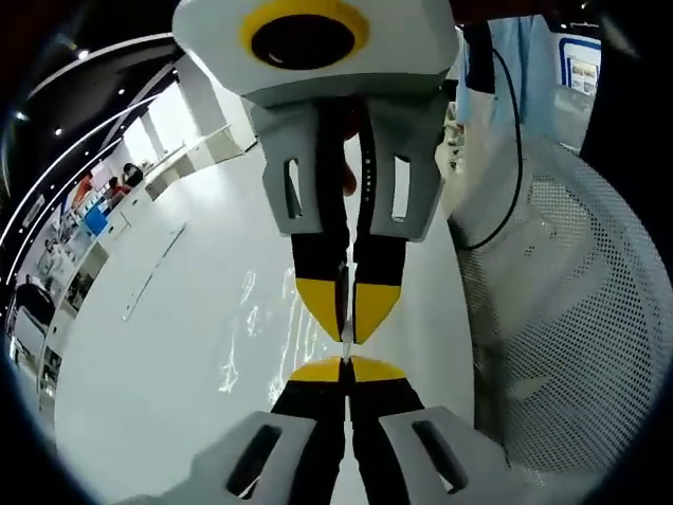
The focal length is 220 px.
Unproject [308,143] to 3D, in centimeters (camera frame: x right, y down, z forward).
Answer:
(-1.3, -4.8, 9.1)

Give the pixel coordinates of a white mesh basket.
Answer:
(570, 316)

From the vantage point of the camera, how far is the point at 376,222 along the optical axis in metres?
0.099

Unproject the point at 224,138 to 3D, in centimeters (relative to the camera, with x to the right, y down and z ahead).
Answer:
(-197.1, -199.6, 320.1)

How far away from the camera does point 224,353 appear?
221 mm

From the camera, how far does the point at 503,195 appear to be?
0.655 ft

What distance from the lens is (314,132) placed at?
0.289ft

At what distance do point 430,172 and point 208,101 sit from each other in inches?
182.81

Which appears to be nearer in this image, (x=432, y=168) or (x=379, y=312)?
(x=432, y=168)

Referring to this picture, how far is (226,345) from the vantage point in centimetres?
22.9

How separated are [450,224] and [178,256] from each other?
52.0 cm

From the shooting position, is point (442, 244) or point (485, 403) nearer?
point (485, 403)

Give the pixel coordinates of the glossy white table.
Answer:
[156, 347]

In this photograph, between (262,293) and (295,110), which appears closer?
(295,110)

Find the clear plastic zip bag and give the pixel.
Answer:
(262, 325)

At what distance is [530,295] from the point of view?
0.145 meters

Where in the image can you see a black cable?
(520, 162)

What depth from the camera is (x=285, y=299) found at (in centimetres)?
25.9

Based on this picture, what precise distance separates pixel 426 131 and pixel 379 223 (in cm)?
4.6

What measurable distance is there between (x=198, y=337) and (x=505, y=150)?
0.456 m

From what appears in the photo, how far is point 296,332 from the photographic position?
224 millimetres
